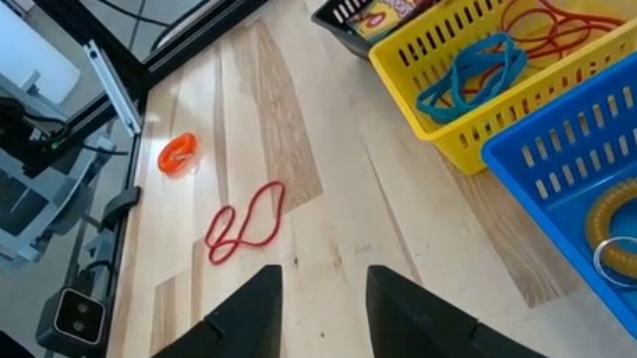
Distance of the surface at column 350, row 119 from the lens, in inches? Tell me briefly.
The surface at column 350, row 119 appears at a camera distance of 15.4 inches.
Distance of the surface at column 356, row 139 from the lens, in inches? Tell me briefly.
The surface at column 356, row 139 appears at a camera distance of 14.6 inches.
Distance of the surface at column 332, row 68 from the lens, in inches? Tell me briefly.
The surface at column 332, row 68 appears at a camera distance of 18.0 inches.
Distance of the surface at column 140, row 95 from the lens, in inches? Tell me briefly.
The surface at column 140, row 95 appears at a camera distance of 27.4 inches.
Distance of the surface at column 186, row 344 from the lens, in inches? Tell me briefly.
The surface at column 186, row 344 appears at a camera distance of 2.5 inches.
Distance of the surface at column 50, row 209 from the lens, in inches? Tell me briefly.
The surface at column 50, row 209 appears at a camera distance of 61.6 inches.
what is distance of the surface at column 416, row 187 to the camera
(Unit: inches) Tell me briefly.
The surface at column 416, row 187 appears at a camera distance of 12.2 inches.
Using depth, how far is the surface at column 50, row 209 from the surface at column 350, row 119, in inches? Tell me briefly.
Straight-line distance, the surface at column 50, row 209 to the surface at column 350, row 119: 60.9 inches.
